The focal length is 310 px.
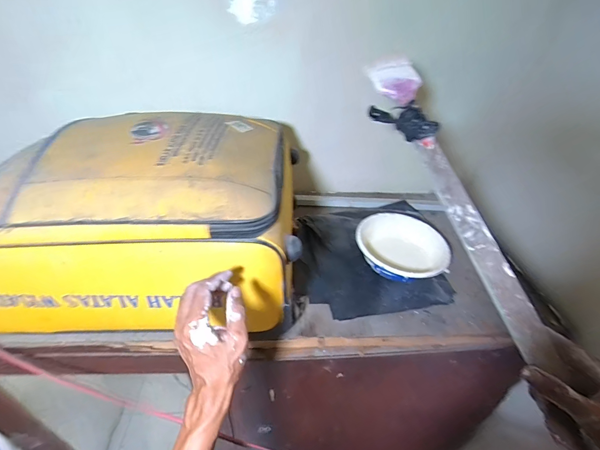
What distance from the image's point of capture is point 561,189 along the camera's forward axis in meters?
0.73

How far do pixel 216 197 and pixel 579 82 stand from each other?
24.80 inches

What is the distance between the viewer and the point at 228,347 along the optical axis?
348 mm

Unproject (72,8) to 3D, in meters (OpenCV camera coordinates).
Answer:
(-0.611, -0.579, 0.828)

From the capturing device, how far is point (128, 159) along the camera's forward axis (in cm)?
47.3

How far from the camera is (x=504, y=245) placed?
1.13 metres

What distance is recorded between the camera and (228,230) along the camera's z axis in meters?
0.42

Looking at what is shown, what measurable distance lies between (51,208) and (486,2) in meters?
1.18

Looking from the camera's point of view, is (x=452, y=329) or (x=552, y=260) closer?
(x=452, y=329)

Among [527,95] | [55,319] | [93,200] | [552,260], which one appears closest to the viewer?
[93,200]

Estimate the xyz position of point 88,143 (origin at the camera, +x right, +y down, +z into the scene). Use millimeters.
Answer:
(-343, -133, 502)

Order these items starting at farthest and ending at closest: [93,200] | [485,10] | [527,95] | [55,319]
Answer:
[485,10] > [527,95] > [55,319] > [93,200]

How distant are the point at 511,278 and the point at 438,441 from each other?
2.436ft

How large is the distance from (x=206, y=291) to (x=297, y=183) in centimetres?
59.9

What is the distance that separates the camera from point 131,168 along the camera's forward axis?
0.46 m

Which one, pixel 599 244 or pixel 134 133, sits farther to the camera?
pixel 599 244

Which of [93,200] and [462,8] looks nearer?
[93,200]

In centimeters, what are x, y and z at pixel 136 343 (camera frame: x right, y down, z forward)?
(-28.9, 20.9, 54.5)

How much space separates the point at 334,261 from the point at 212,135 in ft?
1.21

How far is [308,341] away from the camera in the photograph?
22.81 inches

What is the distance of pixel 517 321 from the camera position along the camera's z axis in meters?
0.35

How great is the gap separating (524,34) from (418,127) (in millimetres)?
576

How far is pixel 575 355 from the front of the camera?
0.32 metres
